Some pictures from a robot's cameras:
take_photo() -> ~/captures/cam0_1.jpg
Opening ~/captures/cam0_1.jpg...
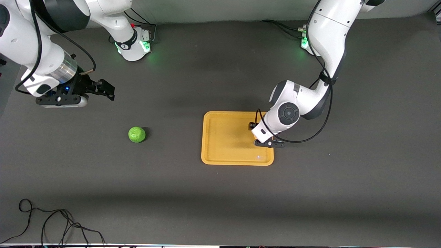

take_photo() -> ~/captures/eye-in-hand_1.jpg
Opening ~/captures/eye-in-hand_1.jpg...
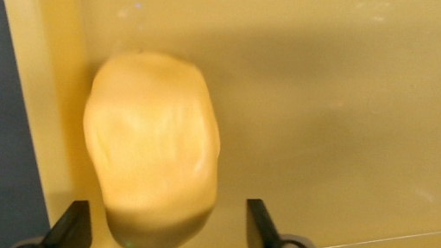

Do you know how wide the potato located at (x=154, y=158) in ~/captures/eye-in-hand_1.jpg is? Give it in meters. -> 0.059 meters
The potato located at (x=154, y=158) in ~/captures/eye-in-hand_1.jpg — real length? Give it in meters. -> 0.097 meters
